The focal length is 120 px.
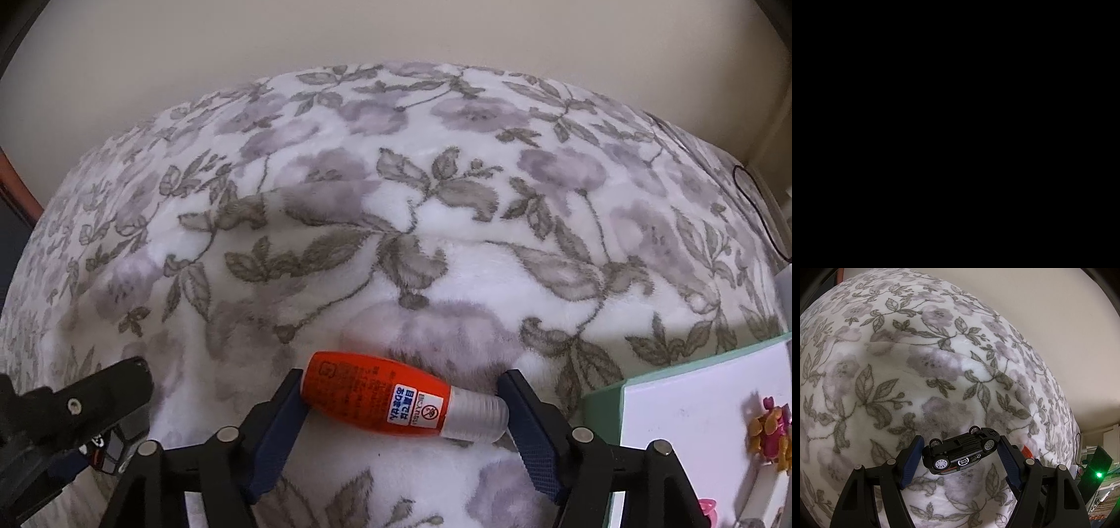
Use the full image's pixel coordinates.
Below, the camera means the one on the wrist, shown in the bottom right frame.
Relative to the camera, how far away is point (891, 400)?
4.78 inches

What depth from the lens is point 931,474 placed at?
0.395ft

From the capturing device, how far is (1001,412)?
0.589 ft

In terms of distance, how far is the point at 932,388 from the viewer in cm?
14.5

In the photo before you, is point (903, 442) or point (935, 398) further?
point (935, 398)

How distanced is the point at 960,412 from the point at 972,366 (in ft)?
0.226

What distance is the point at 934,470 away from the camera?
88 mm

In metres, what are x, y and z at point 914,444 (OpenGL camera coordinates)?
(-0.037, -0.032, -0.094)

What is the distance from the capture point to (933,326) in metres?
0.168

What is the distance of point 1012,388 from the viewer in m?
0.196

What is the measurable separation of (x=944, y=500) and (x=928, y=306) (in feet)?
1.041

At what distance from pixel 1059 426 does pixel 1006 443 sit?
303 mm

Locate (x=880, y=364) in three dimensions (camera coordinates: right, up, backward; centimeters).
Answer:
(-9.7, 5.0, -12.2)

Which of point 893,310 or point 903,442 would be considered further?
point 893,310

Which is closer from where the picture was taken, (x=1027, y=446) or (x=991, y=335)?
(x=1027, y=446)

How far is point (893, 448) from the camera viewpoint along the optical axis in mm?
111

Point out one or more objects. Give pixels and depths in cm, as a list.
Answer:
- upturned black toy car [960,453]: 9.5 cm

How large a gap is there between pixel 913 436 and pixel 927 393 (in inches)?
2.08
